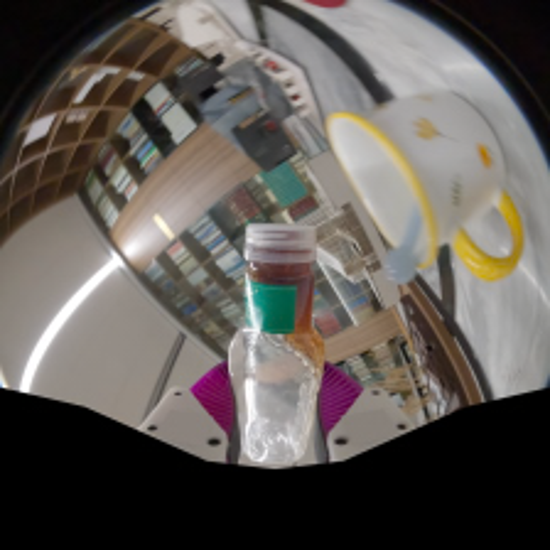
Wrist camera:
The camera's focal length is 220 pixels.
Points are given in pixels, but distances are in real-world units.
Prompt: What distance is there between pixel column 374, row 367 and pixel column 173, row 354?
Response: about 3.41 m

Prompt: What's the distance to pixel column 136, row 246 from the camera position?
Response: about 2.33 m

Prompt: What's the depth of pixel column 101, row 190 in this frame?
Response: about 1.92 m

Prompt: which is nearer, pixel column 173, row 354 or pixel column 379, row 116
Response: pixel column 379, row 116

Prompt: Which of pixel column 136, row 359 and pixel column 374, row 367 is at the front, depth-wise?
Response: pixel column 136, row 359

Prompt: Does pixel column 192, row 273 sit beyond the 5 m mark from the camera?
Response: no

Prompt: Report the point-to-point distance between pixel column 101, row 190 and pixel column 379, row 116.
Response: about 3.15 m

